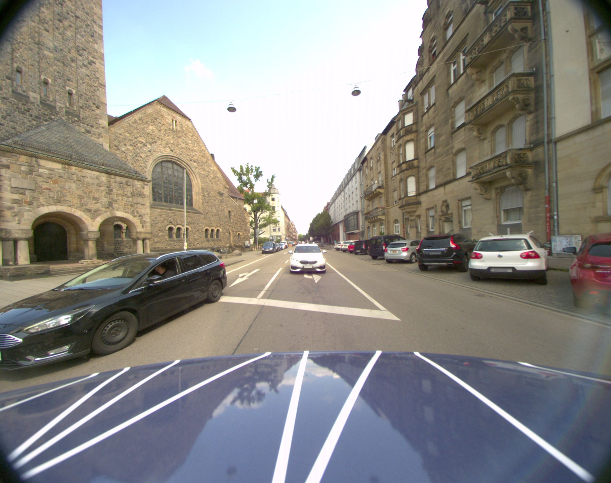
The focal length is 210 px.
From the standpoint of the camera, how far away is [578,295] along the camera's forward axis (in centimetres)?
400

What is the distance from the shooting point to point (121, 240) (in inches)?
833

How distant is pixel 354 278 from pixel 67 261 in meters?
21.8

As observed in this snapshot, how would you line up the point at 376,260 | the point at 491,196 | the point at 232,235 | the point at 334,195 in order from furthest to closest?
the point at 334,195 > the point at 232,235 > the point at 376,260 > the point at 491,196

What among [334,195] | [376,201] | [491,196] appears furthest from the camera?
[334,195]

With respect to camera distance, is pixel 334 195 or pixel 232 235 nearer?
pixel 232 235

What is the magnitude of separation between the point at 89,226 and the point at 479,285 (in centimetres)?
2082

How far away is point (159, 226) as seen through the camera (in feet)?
80.5

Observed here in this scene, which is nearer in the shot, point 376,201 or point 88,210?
point 88,210

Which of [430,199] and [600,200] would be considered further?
[430,199]

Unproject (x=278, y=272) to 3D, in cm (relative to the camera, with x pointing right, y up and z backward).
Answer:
(-156, -157, -1177)

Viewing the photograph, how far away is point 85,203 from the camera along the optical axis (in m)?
13.6

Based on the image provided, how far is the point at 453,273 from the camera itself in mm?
9465

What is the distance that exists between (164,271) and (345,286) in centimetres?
566

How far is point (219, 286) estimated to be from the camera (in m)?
6.17

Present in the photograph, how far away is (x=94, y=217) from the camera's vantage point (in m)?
13.9

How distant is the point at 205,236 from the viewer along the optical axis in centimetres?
3026

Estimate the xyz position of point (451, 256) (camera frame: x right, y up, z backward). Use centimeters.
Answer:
(586, -52, -871)

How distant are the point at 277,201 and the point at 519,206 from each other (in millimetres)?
68210

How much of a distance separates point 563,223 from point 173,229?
3235 cm

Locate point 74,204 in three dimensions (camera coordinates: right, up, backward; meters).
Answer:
(-14.15, 2.40, -13.09)

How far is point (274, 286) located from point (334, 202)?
73504 mm

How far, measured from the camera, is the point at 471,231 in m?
14.9
